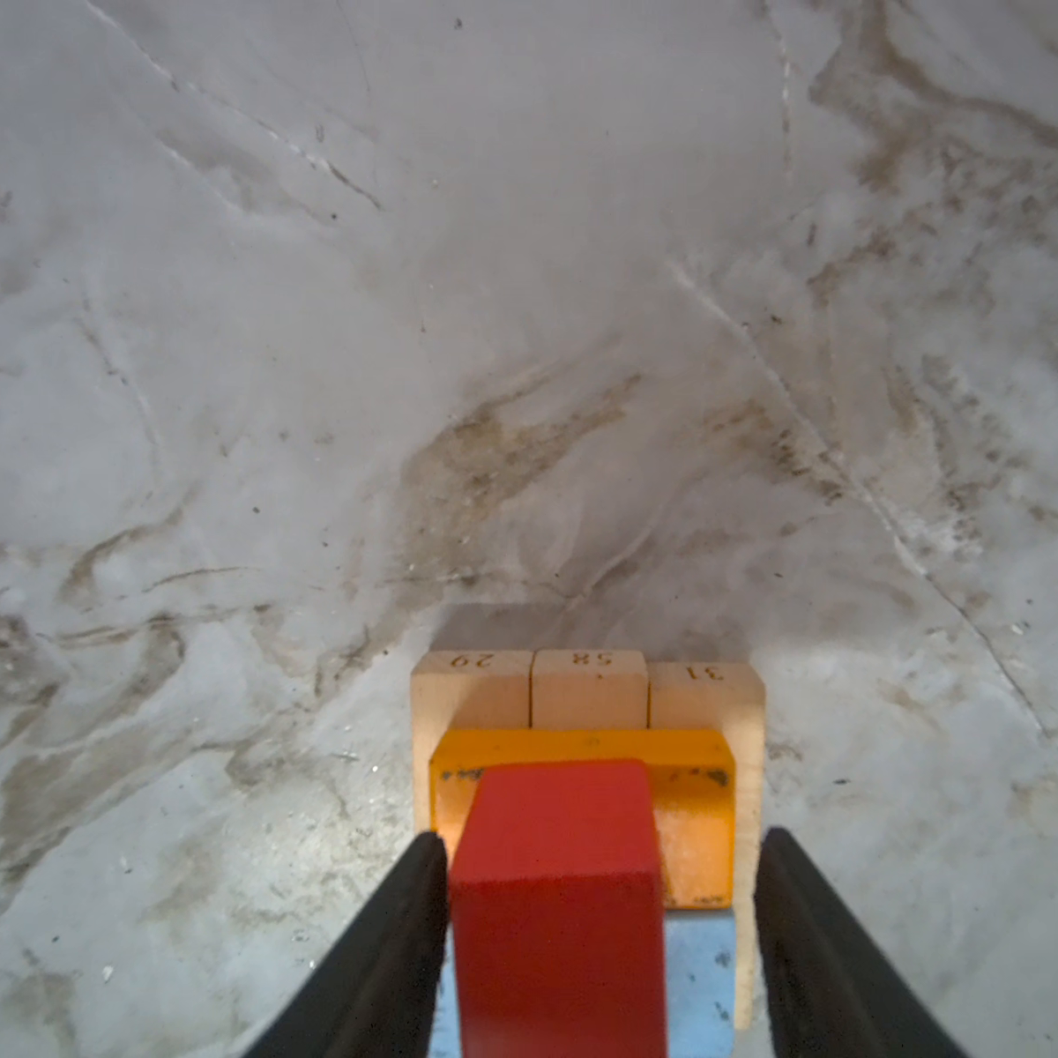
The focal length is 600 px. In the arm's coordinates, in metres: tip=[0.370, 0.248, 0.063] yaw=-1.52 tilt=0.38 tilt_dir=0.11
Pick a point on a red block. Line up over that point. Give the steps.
Red block: at (557, 880)
Going straight down, the gripper lands at: (596, 864)
Error right in the image ≈ -0.005 m
Error up in the image ≈ 0.007 m (measured parallel to the ground, though from here the point appears below the landing spot)
Image right, in the arm's axes = (cos(yaw), sin(yaw)) = (cos(-1.52), sin(-1.52)) = (0.051, -0.999)
Image up, in the arm's axes = (-sin(yaw), cos(yaw)) = (0.999, 0.051)
Move = error right × image right + error up × image up = -0.005 × (0.051, -0.999) + 0.007 × (0.999, 0.051) = (0.007, 0.005) m
Goal = tip + move = (0.370, 0.248) + (0.007, 0.005) = (0.377, 0.253) m
Length of the move = √(0.007² + 0.005²) = 0.009 m
Lined up before moving (within 0.02 m)? 0.009 < 0.02, so yes
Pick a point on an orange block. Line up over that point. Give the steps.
Orange block: at (696, 823)
Going straight down, the gripper lands at: (596, 864)
Error right in the image ≈ 0.018 m
Error up in the image ≈ -0.004 m
Image right, in the arm's axes = (cos(yaw), sin(yaw)) = (cos(-1.52), sin(-1.52)) = (0.051, -0.999)
Image up, in the arm's axes = (-sin(yaw), cos(yaw)) = (0.999, 0.051)
Move = error right × image right + error up × image up = 0.018 × (0.051, -0.999) + (-0.004) × (0.999, 0.051) = (-0.003, -0.018) m
Goal = tip + move = (0.370, 0.248) + (-0.003, -0.018) = (0.367, 0.230) m
Length of the move = √((-0.003)² + (-0.018)²) = 0.018 m
Lined up before moving (within 0.02 m)? 0.018 < 0.02, so yes
